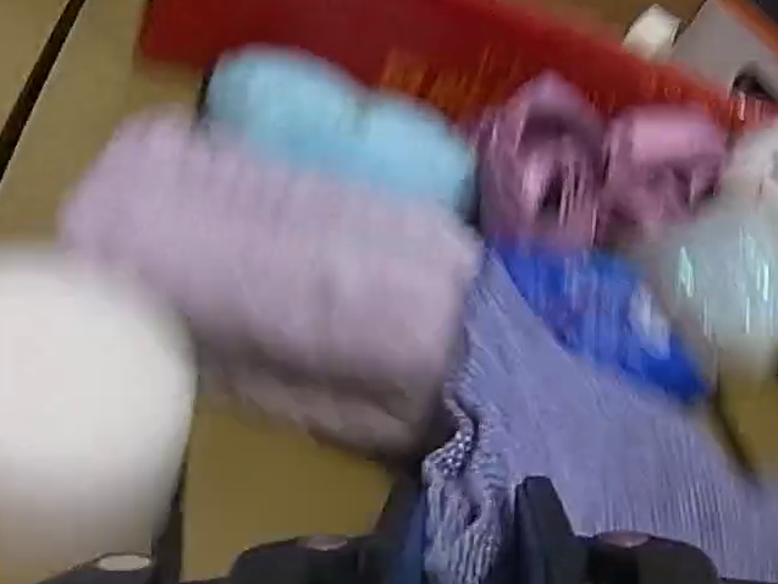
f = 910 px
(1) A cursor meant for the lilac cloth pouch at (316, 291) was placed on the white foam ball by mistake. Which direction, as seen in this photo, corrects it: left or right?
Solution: right
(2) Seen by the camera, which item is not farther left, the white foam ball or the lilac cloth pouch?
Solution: the lilac cloth pouch
